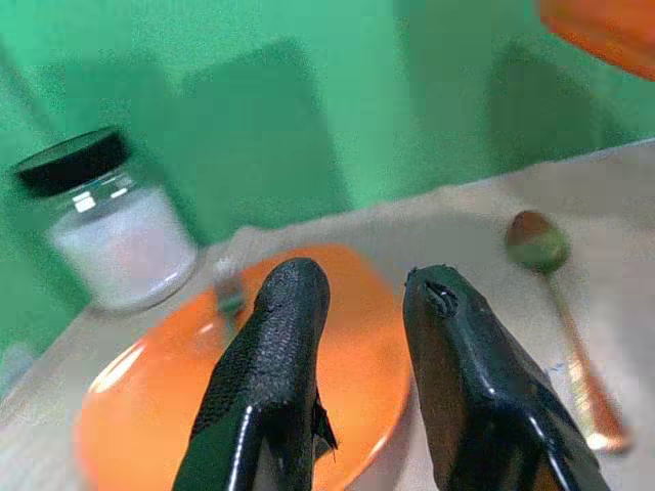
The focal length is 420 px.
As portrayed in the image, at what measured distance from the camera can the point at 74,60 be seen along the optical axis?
0.393m

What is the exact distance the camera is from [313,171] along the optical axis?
0.429m

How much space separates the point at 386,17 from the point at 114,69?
0.845 feet

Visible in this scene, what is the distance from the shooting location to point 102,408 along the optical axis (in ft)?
0.930

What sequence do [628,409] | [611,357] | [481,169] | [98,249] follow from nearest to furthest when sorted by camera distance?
1. [628,409]
2. [611,357]
3. [98,249]
4. [481,169]

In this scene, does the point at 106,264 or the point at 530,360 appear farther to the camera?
the point at 106,264

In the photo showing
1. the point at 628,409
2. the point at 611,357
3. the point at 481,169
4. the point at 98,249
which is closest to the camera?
the point at 628,409

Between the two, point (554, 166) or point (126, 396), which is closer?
point (126, 396)

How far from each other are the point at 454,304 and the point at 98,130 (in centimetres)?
42.7

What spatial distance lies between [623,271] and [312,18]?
31.3 centimetres

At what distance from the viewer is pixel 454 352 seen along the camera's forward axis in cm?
6.6

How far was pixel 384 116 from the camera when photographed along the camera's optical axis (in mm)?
397

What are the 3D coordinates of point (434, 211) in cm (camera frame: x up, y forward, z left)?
(3.3, 39.6, -9.9)

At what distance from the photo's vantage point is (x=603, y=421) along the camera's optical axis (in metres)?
0.198

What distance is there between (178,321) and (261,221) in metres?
0.152

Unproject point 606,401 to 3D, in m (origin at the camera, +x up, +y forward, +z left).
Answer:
(-0.077, 0.205, -0.137)

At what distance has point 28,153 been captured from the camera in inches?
15.64

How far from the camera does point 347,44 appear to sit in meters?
0.371

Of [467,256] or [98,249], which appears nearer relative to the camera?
[467,256]

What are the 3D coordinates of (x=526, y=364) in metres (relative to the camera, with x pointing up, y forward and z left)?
(-0.018, 0.064, -0.030)

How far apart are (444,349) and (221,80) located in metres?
0.386

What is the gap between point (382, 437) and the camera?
0.653 ft

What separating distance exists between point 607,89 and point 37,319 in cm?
55.5
